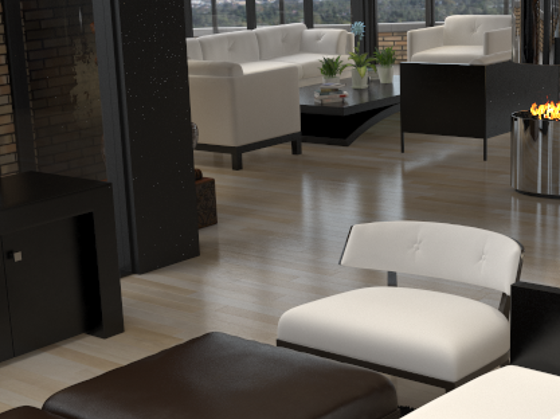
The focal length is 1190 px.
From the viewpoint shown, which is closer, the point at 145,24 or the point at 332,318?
the point at 332,318

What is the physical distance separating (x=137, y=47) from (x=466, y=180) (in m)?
3.20

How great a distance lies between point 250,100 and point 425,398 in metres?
5.18

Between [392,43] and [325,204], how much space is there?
6842 mm

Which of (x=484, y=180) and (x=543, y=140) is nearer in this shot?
(x=543, y=140)

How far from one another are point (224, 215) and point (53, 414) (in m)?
4.52

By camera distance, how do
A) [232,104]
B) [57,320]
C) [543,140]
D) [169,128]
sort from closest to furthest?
[57,320] < [169,128] < [543,140] < [232,104]

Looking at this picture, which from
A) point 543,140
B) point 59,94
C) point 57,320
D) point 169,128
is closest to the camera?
point 57,320

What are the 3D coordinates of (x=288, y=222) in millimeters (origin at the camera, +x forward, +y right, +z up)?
(7749, 50, -86)

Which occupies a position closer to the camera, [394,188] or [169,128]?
[169,128]

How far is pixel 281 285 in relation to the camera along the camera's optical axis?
6350 mm

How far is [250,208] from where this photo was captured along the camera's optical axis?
8.19 meters

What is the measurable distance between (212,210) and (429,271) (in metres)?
3.19

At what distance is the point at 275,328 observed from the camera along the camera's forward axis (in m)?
5.65

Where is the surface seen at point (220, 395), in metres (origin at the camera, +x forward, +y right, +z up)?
(3.56, -0.18, -0.56)

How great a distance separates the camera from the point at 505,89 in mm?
9555

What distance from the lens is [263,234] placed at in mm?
7463

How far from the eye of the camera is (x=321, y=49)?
13.0 m

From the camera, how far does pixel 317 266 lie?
6680mm

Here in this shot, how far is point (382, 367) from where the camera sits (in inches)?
166

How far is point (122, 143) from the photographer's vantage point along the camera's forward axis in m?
6.52

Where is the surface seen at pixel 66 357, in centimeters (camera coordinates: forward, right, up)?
(536, -98, -68)

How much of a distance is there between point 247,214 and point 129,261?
1.52m
